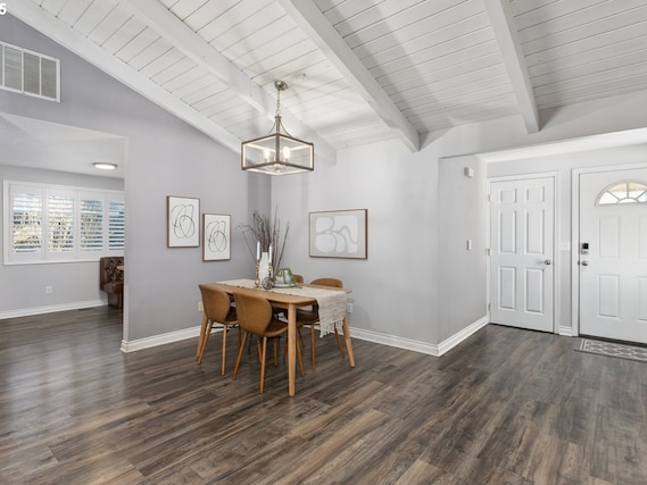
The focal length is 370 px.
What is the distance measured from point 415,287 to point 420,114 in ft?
5.83

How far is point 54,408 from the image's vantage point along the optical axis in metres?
2.58

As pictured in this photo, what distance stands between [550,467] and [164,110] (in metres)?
4.56

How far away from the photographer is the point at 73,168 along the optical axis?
18.6 feet

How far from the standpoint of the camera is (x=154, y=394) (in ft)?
9.23

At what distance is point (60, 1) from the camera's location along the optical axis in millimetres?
2995

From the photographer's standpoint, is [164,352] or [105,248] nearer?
[164,352]

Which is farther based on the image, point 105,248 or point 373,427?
point 105,248

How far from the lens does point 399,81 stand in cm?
309

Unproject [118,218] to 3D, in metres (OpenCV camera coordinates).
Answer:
(-3.72, -0.43, 6.63)

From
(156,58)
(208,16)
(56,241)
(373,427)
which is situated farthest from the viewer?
(56,241)

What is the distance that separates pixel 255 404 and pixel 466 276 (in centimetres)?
297

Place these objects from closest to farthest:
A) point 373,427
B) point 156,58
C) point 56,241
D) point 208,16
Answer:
point 373,427 < point 208,16 < point 156,58 < point 56,241

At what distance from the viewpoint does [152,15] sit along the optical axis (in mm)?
2703

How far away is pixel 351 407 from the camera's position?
265 cm

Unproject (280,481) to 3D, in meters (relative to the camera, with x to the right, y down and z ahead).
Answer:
(-0.22, 1.20, 1.84)

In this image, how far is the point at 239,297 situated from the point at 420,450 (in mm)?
1704

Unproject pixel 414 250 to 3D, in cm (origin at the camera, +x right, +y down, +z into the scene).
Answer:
(98, 9, 397)

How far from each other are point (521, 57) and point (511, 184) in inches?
108

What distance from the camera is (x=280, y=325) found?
123 inches

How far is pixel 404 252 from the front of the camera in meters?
4.06

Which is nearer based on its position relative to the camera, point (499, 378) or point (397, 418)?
point (397, 418)

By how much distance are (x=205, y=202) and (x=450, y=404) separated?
3.45 m
